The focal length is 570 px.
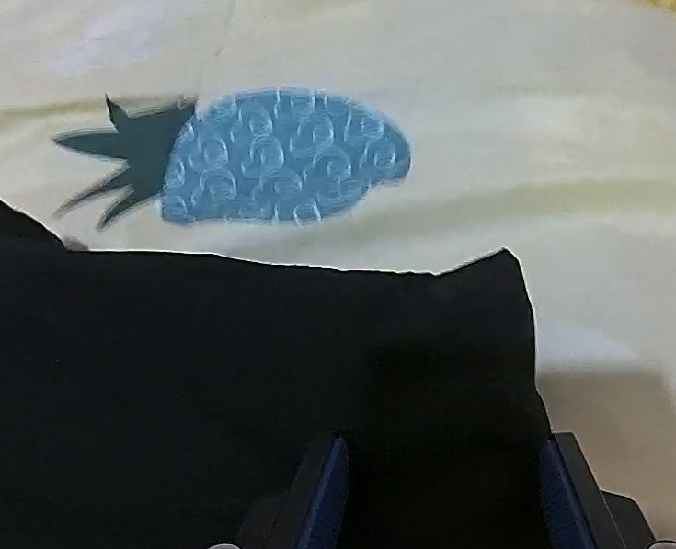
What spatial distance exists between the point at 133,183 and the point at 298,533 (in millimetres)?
192

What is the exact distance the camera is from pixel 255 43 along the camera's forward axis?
288mm

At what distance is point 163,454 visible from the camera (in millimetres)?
139

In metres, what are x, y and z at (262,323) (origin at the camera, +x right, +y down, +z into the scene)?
(-0.021, 0.013, 0.154)

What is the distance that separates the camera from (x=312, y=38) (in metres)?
0.285

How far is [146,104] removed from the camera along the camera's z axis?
26.8cm

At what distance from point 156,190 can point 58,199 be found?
0.054 meters

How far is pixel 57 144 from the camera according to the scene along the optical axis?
26.0 centimetres

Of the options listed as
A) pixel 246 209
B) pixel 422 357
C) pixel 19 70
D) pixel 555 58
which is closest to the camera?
pixel 422 357

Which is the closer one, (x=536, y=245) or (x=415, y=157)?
(x=536, y=245)

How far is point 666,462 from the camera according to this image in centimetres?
13.6

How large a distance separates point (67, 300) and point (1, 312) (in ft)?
0.085

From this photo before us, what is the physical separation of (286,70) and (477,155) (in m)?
0.109

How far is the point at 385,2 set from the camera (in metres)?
0.302

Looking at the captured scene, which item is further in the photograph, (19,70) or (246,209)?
(19,70)

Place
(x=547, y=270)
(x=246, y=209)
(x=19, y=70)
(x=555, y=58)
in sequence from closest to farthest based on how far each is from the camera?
(x=547, y=270) → (x=246, y=209) → (x=555, y=58) → (x=19, y=70)

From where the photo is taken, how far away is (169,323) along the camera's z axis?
156mm

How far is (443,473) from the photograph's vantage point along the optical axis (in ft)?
0.402

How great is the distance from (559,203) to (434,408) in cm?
11.0

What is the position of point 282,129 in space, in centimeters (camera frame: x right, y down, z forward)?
(-2.5, -6.3, 24.3)

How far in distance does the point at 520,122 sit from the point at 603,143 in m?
0.038

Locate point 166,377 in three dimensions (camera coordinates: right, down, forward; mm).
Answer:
(-48, 27, 149)

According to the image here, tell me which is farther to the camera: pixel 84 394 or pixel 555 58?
pixel 555 58
